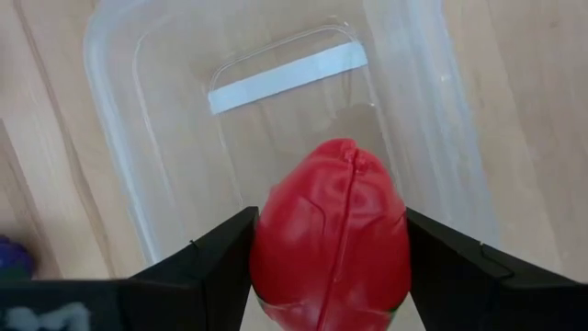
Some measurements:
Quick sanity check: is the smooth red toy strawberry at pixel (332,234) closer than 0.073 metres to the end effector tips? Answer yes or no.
Yes
